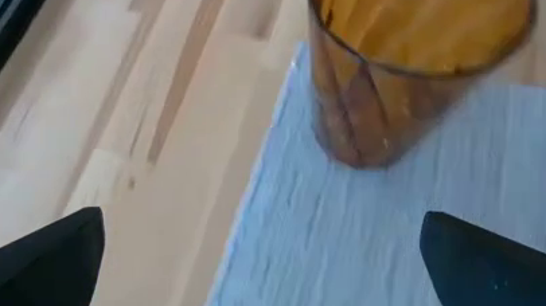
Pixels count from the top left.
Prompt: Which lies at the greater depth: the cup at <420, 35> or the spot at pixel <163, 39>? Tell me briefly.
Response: The spot at pixel <163, 39>, it's more distant.

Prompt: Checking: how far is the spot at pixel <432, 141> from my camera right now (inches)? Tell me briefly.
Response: Roughly 11 in.

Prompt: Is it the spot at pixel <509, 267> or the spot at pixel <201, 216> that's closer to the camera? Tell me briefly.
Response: The spot at pixel <509, 267> is closer to the camera.

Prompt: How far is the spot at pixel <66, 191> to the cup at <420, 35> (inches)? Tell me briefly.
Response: Roughly 9 in in a straight line.

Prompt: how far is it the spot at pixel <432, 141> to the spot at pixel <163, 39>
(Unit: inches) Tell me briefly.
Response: ~8 in

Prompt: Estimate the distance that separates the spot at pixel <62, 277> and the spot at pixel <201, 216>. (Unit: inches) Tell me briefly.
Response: 7 in

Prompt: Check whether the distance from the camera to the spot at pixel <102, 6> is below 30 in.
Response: Yes.

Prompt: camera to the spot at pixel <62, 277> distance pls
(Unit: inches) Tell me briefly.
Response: About 3 in from the camera.

